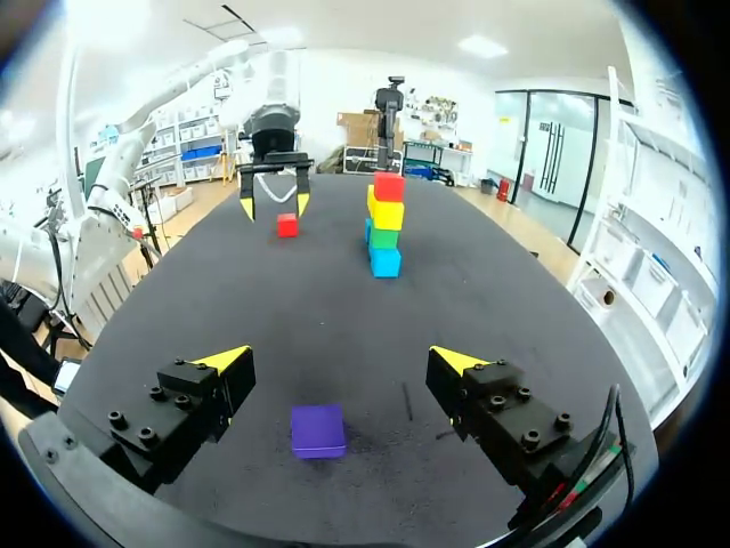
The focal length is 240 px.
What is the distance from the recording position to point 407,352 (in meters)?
0.203

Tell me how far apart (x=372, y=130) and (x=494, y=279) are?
3899 millimetres

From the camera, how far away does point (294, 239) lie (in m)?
0.375

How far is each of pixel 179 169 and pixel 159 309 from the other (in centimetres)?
486.7

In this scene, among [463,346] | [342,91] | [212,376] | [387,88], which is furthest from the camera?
[342,91]

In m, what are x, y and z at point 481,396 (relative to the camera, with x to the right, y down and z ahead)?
(0.044, 0.043, 0.062)

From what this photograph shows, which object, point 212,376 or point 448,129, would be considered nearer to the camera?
point 212,376

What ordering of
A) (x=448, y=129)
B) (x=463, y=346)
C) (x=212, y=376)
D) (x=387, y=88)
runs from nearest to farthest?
(x=212, y=376) → (x=463, y=346) → (x=387, y=88) → (x=448, y=129)

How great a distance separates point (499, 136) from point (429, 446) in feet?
17.949

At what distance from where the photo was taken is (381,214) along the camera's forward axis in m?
0.272

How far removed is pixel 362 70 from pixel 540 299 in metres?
4.591

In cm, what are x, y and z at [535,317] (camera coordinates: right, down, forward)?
(24.1, 6.8, 23.8)

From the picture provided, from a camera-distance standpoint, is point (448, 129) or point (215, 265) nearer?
point (215, 265)

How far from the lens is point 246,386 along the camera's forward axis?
3.74 inches

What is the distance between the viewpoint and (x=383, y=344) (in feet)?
0.694

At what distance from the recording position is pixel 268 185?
65.2cm

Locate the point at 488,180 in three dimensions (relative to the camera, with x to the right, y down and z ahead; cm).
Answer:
(278.6, -169.3, 402.2)

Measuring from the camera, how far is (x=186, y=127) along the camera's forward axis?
3.287 metres

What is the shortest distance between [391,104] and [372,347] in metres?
2.648

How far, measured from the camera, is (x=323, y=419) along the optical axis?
12.0 centimetres

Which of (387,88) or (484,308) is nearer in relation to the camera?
(484,308)

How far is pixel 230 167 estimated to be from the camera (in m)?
3.773

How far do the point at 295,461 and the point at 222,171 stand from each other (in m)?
4.590
